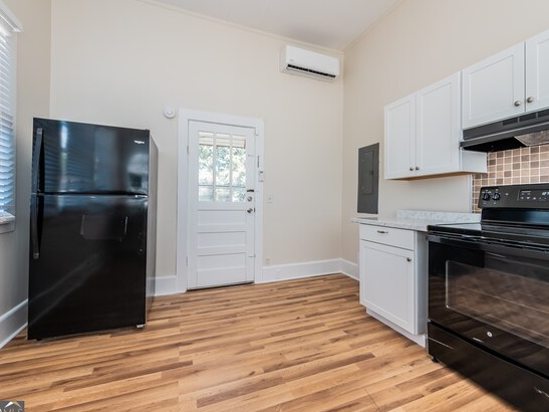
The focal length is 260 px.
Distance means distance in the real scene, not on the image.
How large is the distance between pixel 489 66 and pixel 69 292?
338cm

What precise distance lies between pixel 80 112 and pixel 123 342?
228cm

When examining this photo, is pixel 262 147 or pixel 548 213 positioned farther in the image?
pixel 262 147

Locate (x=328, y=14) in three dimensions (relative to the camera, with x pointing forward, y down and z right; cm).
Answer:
(309, -225, 64)

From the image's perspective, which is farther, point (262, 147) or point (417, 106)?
point (262, 147)

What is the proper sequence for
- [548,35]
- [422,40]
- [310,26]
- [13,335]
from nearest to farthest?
[548,35], [13,335], [422,40], [310,26]

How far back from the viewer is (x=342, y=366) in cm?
169

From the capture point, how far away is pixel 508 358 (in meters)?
1.33

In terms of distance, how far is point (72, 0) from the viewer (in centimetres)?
274

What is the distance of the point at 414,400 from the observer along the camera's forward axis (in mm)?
1394

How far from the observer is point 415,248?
6.21ft

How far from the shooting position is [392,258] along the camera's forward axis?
6.83ft

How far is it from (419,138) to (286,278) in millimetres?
2318

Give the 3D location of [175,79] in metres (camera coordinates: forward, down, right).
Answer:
(3.08, -1.46, -1.14)

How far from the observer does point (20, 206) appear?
219 cm

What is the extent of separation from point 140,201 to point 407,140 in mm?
2403

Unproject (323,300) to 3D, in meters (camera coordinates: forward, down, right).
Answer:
(2.79, 1.02, 0.53)

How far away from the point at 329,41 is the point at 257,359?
3893 millimetres

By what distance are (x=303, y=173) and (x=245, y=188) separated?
2.88 ft

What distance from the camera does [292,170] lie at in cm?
362

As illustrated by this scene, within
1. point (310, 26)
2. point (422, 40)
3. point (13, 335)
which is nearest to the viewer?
point (13, 335)

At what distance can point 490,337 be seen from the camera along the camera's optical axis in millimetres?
1404
